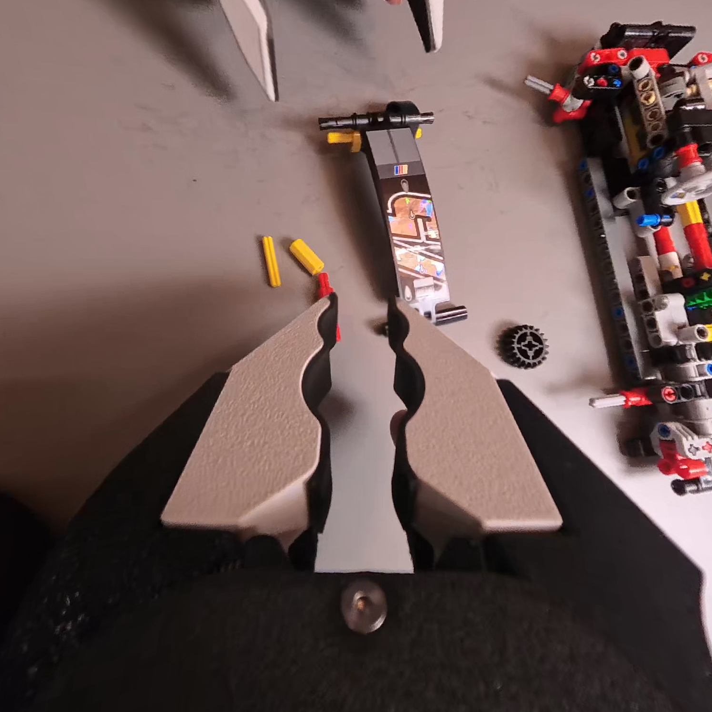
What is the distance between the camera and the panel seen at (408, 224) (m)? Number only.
0.164
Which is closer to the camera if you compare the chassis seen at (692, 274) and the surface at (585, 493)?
surface at (585, 493)
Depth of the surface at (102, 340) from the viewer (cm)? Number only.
16.3
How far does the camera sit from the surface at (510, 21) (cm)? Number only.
21.1
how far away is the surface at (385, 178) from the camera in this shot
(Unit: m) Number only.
0.163
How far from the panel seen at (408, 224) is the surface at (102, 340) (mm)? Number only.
138
